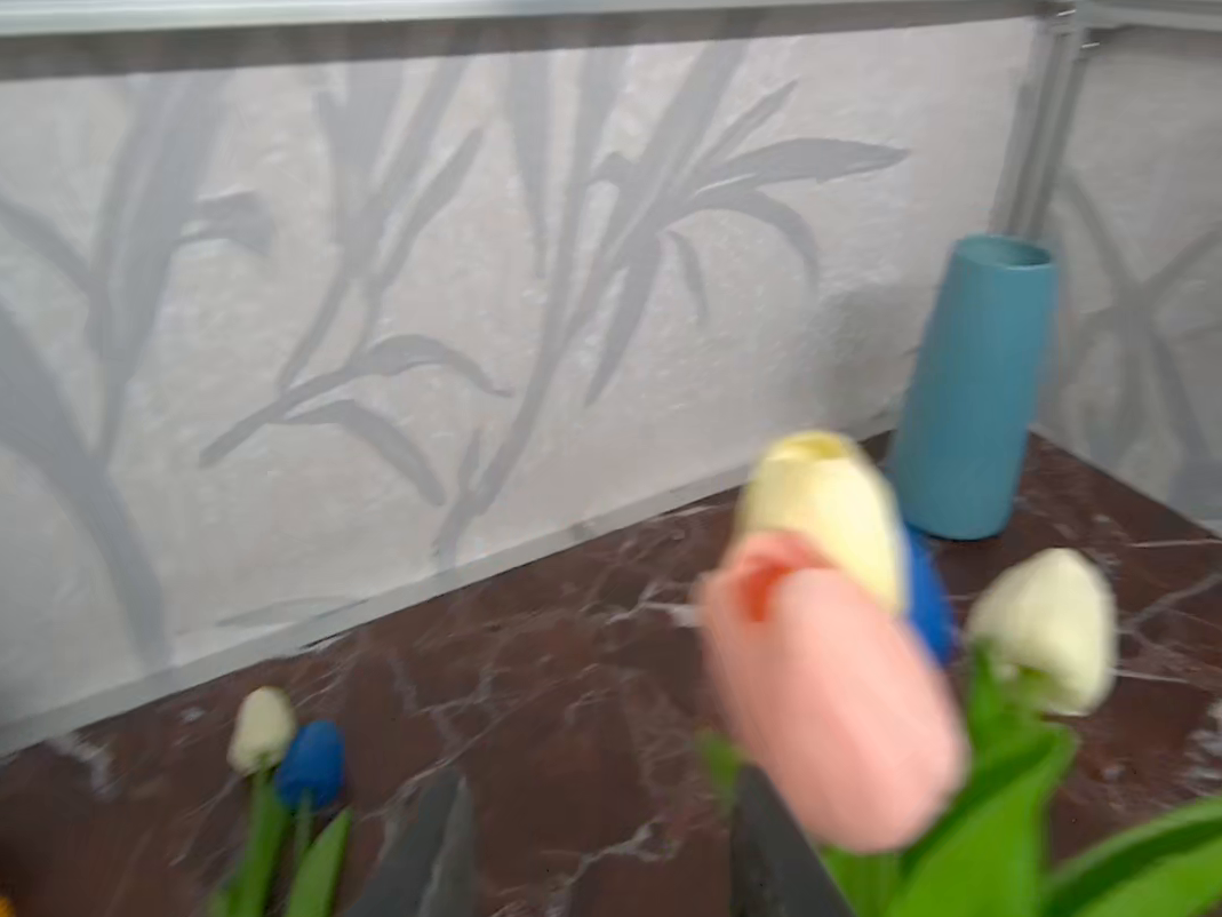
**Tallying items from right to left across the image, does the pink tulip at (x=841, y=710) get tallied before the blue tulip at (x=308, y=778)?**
yes

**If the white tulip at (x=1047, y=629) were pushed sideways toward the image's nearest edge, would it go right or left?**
right

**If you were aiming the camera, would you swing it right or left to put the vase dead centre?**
right

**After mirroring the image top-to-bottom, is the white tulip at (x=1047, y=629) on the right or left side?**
right

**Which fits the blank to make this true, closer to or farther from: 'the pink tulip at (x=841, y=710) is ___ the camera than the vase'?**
closer to

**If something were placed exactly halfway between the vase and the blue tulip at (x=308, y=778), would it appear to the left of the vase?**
yes

